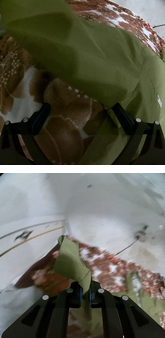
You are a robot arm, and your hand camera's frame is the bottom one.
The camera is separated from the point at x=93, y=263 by 754 millimetres.
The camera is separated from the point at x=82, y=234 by 950 millimetres.
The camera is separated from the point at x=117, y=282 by 651 millimetres.
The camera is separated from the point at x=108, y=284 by 597 millimetres.
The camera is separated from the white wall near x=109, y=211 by 745 millimetres.
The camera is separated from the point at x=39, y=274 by 439 millimetres.
